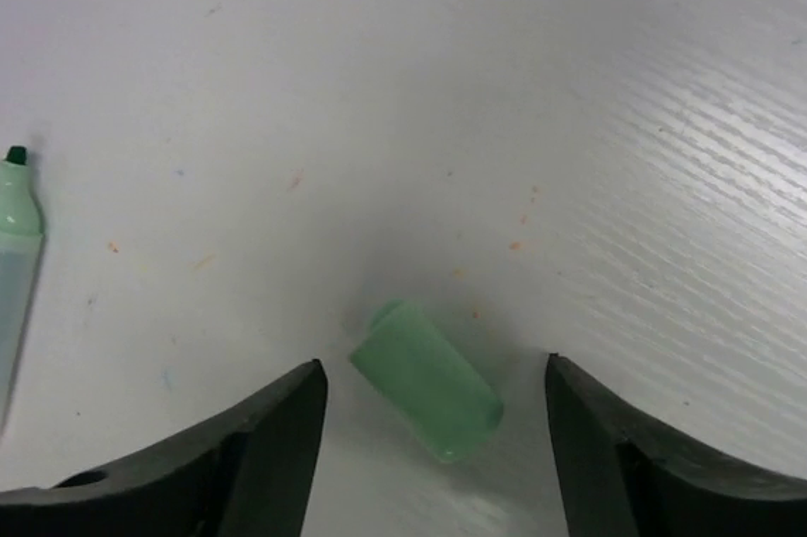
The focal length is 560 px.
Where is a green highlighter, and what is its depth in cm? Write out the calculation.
Location: (450, 407)
Opposite edges: (373, 321), (481, 441)
Size in the image = √((481 - 373)² + (441 - 321)²) = 161 px
Real size ≈ 4.4 cm
Distance = focal length × real size / size in the image = 560 × 4.4 / 161 = 15.3 cm
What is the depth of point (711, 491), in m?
0.06
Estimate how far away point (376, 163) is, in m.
0.15
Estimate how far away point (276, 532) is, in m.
0.11
